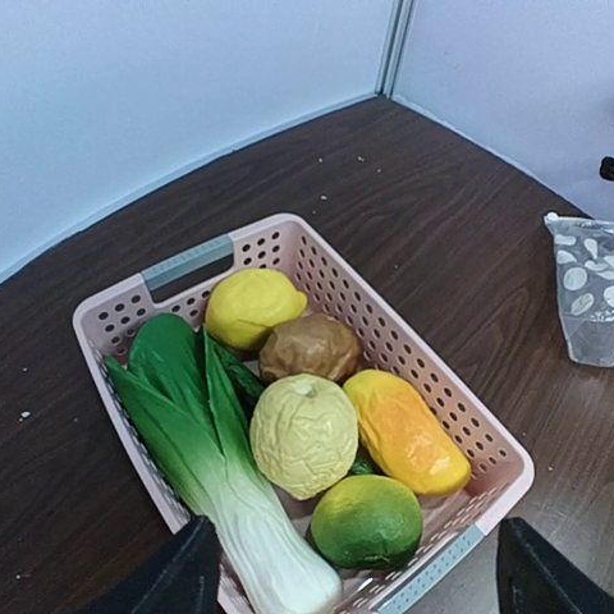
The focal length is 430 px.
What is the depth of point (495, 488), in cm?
28.3
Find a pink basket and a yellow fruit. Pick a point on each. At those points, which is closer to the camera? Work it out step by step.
Pink basket: at (282, 242), depth ≈ 37.7 cm
Yellow fruit: at (407, 441), depth ≈ 29.4 cm
Compare the depths: 29.4 < 37.7
Closer to the camera: yellow fruit
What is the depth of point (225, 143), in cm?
56.7
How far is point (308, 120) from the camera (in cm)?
63.7
